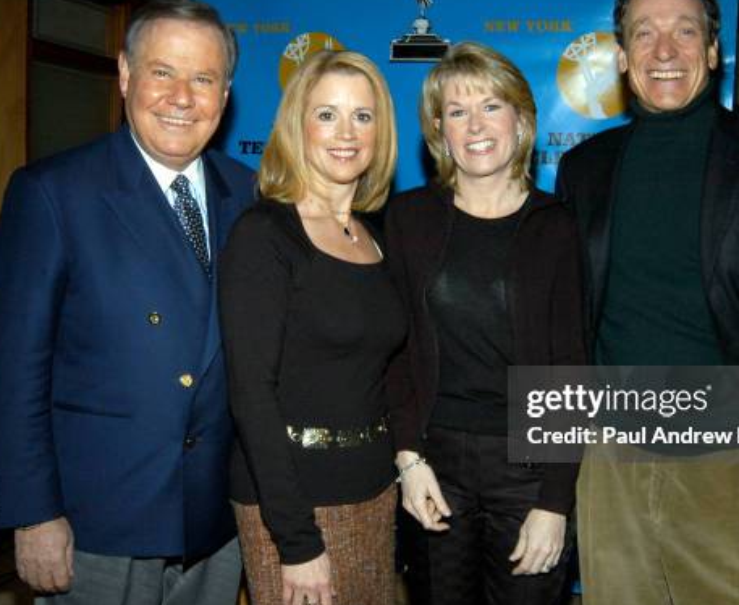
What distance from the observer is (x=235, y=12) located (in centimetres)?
344

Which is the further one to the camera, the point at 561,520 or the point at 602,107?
the point at 602,107

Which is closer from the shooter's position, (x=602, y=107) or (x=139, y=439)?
(x=139, y=439)

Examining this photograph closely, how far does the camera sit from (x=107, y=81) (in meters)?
4.66

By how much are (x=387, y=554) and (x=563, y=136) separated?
6.36 feet

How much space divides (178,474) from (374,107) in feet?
3.06

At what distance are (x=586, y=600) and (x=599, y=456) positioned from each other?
0.36 m

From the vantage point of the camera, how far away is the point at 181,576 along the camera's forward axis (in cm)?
206

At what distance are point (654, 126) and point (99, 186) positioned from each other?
51.3 inches

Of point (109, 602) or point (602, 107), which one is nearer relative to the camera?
point (109, 602)

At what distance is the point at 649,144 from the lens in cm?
204

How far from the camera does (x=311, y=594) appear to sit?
1721mm

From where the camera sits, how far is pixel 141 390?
181 cm

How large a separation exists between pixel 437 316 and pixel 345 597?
2.12 ft

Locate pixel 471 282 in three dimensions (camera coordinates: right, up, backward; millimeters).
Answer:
(237, 47, -1959)

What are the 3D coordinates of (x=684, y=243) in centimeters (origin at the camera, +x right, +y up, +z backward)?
(73, 14, -192)

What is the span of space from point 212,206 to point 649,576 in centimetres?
136

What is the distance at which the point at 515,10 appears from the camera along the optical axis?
10.6ft

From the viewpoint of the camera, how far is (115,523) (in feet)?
6.08

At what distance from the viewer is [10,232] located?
70.1 inches

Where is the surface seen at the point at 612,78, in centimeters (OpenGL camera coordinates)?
(93, 86, -319)
